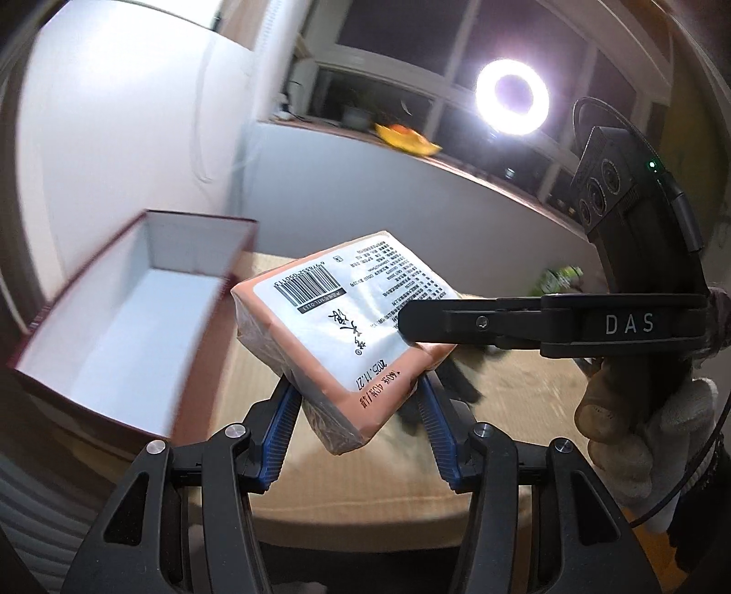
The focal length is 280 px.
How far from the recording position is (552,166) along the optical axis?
1.377 meters

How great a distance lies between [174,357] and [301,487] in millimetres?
196

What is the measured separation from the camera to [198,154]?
0.404m

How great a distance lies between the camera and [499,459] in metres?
0.061

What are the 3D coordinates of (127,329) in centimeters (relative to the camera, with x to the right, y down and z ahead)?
(-29.2, 3.1, 26.2)

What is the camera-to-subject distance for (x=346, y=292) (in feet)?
0.413

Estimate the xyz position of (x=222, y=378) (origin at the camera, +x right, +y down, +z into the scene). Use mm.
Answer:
(-145, 77, 263)

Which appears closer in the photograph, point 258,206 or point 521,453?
point 521,453

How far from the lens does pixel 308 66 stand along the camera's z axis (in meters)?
0.978

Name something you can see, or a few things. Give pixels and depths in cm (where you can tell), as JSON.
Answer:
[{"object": "open red box", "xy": [114, 320]}, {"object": "orange tissue pack", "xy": [338, 329], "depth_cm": 11.2}]

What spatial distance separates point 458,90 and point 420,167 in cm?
92.0

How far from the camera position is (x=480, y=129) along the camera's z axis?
4.129ft

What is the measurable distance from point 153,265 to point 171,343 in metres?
0.169

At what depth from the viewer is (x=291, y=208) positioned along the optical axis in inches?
30.27

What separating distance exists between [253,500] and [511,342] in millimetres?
227

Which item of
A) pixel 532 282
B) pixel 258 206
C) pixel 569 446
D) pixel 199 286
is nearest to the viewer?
pixel 569 446

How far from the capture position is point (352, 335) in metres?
0.112

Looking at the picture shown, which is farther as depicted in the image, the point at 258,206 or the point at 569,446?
the point at 258,206
